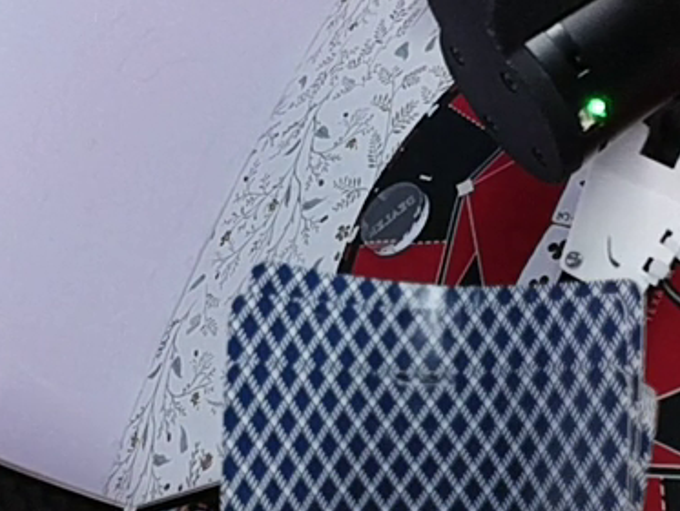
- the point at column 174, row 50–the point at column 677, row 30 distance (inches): 24.3
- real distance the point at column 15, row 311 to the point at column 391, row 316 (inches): 23.3
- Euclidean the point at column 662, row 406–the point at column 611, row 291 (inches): 9.6
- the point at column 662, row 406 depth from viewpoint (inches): 10.6
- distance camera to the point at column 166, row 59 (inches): 26.0
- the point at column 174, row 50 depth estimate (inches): 26.2
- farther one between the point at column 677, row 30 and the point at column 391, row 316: point at column 677, row 30
